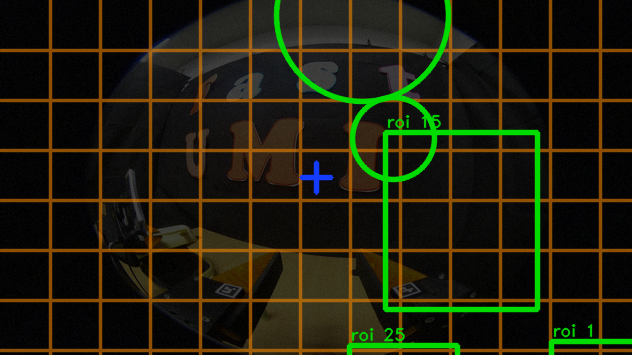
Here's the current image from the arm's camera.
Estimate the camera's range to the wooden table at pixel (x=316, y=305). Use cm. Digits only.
37.7
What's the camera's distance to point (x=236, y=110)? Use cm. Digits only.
59.7
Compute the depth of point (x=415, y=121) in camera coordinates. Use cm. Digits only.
47.9
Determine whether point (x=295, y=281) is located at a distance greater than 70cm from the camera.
No.
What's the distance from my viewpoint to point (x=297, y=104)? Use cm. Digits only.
54.6
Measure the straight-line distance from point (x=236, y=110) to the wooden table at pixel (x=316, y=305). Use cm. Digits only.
92.2
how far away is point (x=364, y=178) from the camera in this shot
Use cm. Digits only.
55.9
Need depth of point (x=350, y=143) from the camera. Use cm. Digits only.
54.0
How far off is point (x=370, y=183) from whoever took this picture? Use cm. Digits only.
55.9
